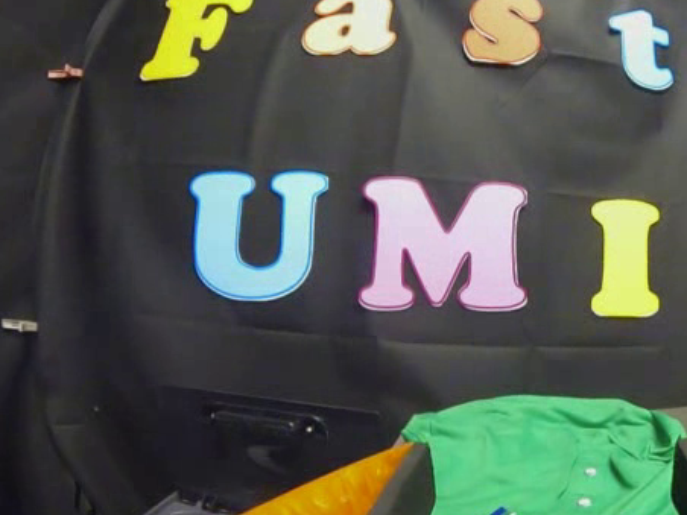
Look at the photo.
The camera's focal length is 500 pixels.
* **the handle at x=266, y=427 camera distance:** 0.643 meters.
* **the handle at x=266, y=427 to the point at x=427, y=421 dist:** 0.280 meters.
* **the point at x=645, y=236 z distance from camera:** 0.928 meters.
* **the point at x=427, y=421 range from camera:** 0.455 meters.
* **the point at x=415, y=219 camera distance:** 1.036 meters.
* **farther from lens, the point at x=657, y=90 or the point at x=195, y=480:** The point at x=657, y=90.
